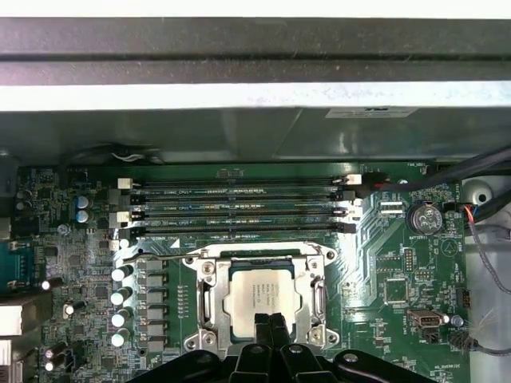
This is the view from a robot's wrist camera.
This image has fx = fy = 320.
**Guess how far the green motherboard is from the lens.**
0.198 meters

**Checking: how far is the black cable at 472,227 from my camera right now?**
0.198 meters

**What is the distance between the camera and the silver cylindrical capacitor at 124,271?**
0.200 meters

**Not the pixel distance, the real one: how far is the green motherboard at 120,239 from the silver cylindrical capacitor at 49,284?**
0.050 meters

